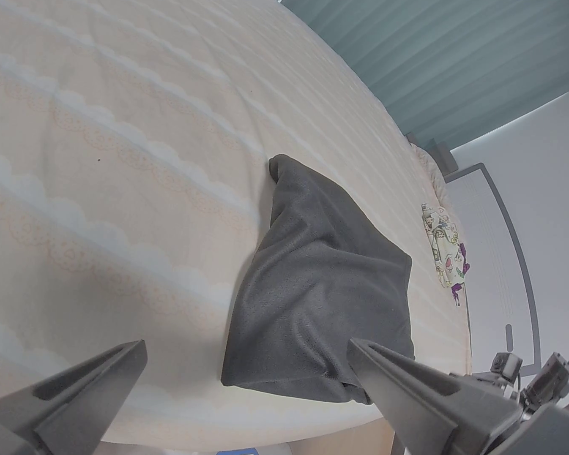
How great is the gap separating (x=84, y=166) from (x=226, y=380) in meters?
0.16

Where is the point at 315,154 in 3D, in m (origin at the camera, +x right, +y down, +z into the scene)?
(0.045, -0.103, 0.308)

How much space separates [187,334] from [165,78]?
22.2cm

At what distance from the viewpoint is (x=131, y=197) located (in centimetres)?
11.5

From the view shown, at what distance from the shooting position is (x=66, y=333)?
0.218 feet

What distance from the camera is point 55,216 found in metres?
0.08

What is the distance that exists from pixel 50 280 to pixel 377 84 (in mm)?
1880

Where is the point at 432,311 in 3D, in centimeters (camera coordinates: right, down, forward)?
(41.7, 22.2, 53.7)

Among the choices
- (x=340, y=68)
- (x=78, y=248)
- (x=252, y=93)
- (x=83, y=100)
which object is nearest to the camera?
(x=78, y=248)

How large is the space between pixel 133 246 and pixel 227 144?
0.13m

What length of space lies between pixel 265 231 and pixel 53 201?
0.506 ft

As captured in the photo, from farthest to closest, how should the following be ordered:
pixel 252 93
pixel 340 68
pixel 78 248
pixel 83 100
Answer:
pixel 340 68 → pixel 252 93 → pixel 83 100 → pixel 78 248

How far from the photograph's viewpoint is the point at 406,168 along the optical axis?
2.924ft

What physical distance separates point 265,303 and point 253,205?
0.275ft

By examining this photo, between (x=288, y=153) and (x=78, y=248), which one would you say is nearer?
(x=78, y=248)

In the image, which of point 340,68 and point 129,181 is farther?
point 340,68

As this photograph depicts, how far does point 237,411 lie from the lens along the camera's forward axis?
11.5 cm

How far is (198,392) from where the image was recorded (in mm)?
103

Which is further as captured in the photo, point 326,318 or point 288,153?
point 288,153

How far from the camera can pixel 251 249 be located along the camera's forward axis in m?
0.17

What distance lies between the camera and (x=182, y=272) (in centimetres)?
12.3

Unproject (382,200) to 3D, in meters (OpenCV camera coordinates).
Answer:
(0.212, -0.059, 0.461)

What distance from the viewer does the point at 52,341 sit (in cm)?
6.0
